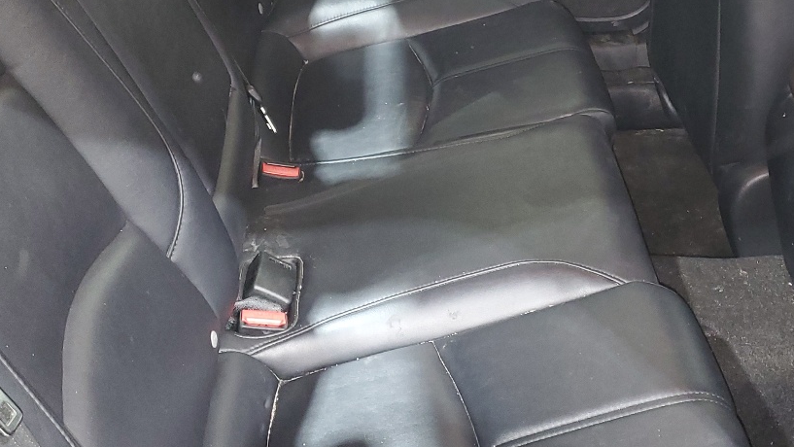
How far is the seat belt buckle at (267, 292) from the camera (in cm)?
128.0
